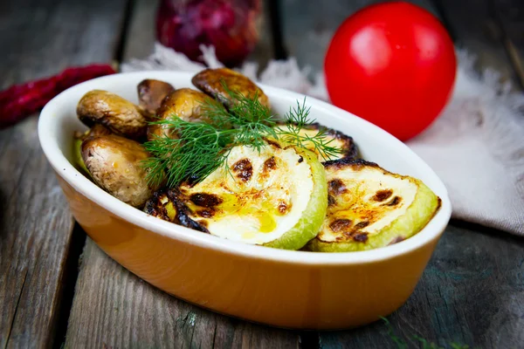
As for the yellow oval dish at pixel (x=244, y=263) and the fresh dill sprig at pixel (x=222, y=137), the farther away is the fresh dill sprig.
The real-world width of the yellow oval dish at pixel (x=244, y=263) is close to 9.2 centimetres.
